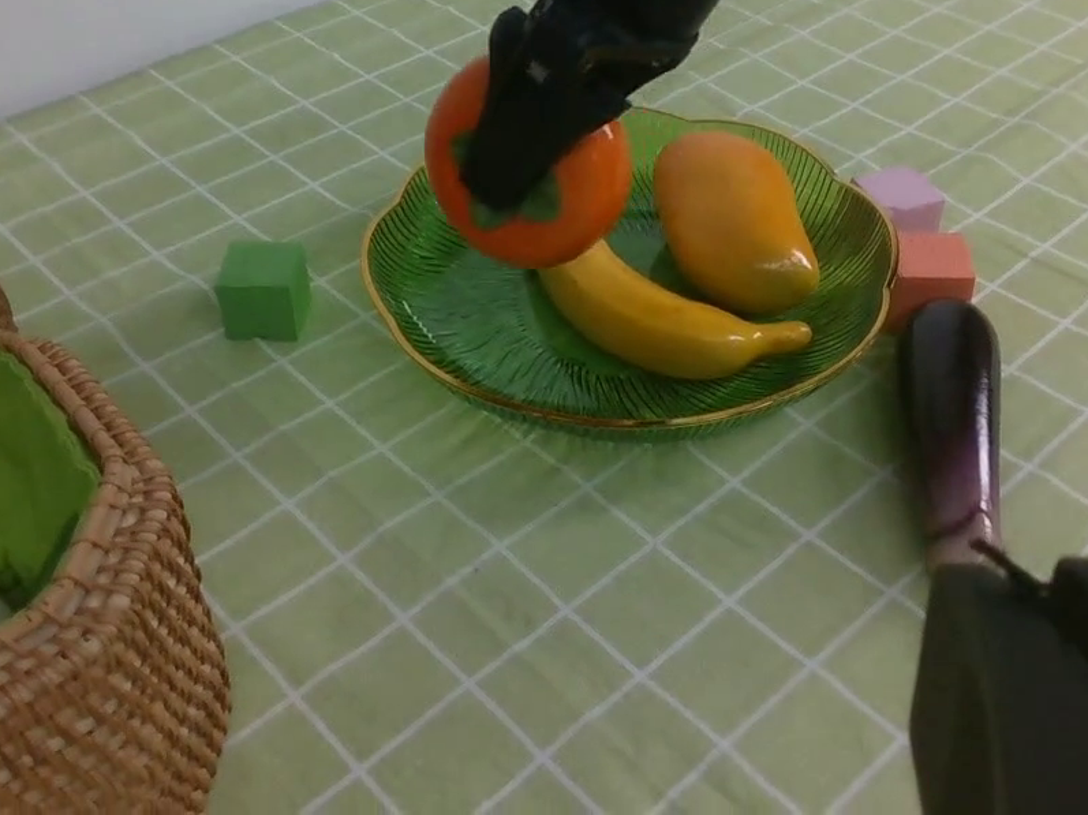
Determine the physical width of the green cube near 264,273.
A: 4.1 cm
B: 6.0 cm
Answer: A
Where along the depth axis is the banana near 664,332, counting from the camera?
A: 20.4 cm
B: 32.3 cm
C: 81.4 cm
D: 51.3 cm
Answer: D
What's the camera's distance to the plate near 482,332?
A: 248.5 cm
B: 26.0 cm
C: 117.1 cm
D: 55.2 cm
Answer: D
